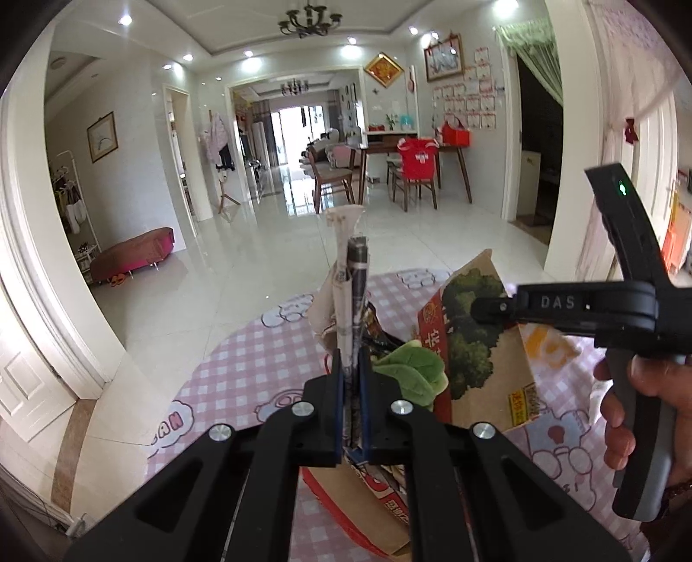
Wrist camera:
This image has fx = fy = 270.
Given the surface at <289, 403> and the upright folded newspaper at <351, 294>, the farther one from the lens is the surface at <289, 403>.
Given the surface at <343, 126> and the surface at <308, 365>, the farther one from the lens is the surface at <343, 126>.
Given the surface at <319, 182> and the surface at <248, 337>, the farther one from the lens is the surface at <319, 182>.
Seen from the camera, the surface at <306, 75> lies at a depth of 309 cm.
Relative to the camera, the surface at <290, 214> sits at a depth of 295 cm.
